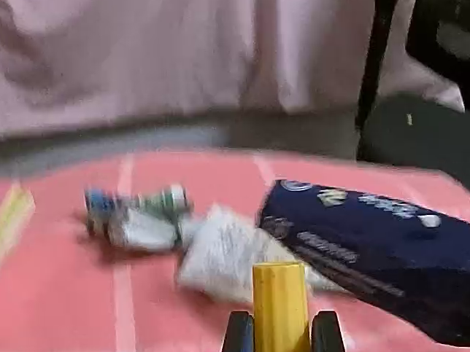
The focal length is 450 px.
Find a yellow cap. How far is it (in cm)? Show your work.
Pixel: (279, 316)
Edge pixels: (253, 317), (308, 315)
Apparent span = √((308 − 253)² + (317 − 315)²) = 55 px
Real span ≈ 1.4 cm
Distance = focal length × real span / apparent span = 450 × 1.4 / 55 = 11.5 cm
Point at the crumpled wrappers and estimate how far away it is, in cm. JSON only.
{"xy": [140, 219], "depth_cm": 22.7}
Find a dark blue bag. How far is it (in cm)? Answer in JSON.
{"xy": [385, 263], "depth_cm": 15.3}
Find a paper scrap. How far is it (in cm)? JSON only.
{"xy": [217, 263], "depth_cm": 23.1}
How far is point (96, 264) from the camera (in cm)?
23.4
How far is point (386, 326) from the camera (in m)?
0.22
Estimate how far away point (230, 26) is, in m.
0.91
